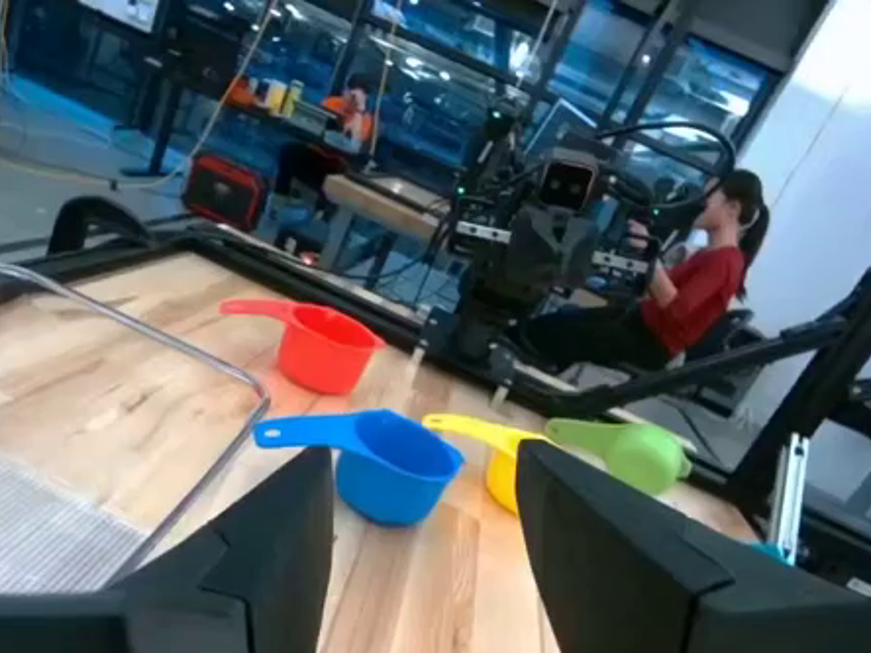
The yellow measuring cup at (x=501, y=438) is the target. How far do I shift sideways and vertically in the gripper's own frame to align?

Move 98 millimetres to the right and 178 millimetres down.

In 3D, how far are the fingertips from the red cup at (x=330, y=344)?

About 437 millimetres from the red cup at (x=330, y=344).

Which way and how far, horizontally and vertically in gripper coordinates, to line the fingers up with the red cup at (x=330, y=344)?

The sideways and vertical offset from the gripper's axis to the red cup at (x=330, y=344) is 41 millimetres to the left and 118 millimetres down.

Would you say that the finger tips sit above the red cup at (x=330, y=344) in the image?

No.

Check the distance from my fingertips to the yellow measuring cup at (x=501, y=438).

approx 415 millimetres

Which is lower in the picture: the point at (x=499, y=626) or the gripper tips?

The point at (x=499, y=626) is lower in the picture.

